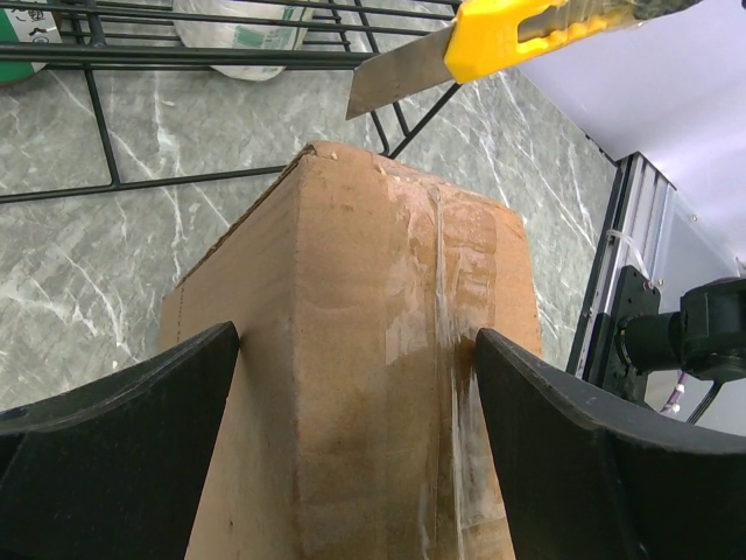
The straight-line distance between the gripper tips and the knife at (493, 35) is 0.09 m.
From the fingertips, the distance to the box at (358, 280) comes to 0.03 m.
